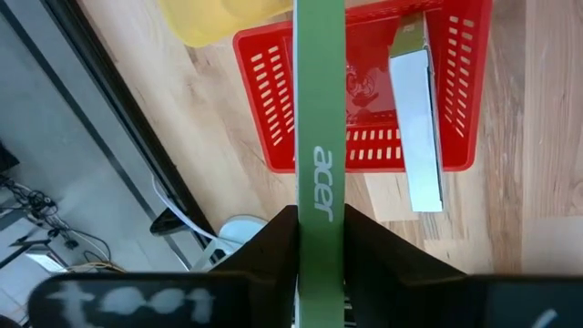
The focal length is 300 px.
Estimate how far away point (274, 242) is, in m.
0.074
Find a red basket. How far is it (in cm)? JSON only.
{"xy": [364, 147], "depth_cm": 24.2}
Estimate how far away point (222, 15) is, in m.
0.241
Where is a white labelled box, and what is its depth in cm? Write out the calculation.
Pixel: (419, 119)
Edge pixels: (397, 117), (436, 111)
Size in the image = √((436 - 397)² + (117 - 111)²) = 39 px
Real size ≈ 1.7 cm
Distance = focal length × real size / size in the image = 300 × 1.7 / 39 = 13.1 cm
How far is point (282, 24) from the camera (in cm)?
18.5
